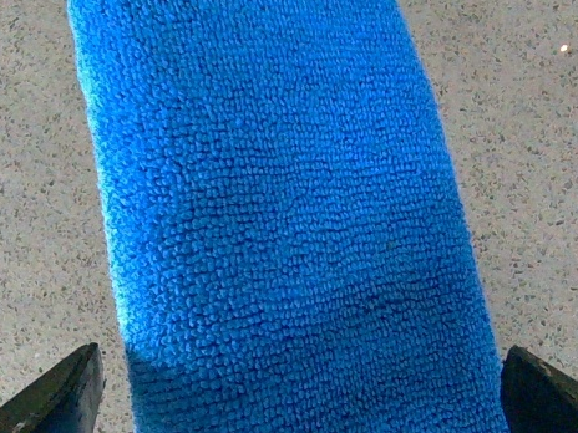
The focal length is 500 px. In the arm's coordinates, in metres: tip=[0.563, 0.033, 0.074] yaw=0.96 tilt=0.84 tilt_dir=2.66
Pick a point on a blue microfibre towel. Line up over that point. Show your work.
Blue microfibre towel: pixel (314, 362)
Spot straight below the gripper: (294, 366)
Gap right in the image ≈ 0.004 m
Gap up in the image ≈ 0.001 m
Image right, in the arm's axes = (cos(yaw), sin(yaw)) = (cos(0.96), sin(0.96)) = (0.574, 0.819)
Image up, in the arm's axes = (-sin(yaw), cos(yaw)) = (-0.819, 0.574)
Move = gap right × image right + gap up × image up = 0.004 × (0.574, 0.819) + 0.001 × (-0.819, 0.574) = (0.001, 0.004) m
Target = tip + move = (0.563, 0.033) + (0.001, 0.004) = (0.564, 0.037) m
Distance to move = √(0.001² + 0.004²) = 0.004 m
Lined up already (within 0.02 m)? 0.004 < 0.02, so yes
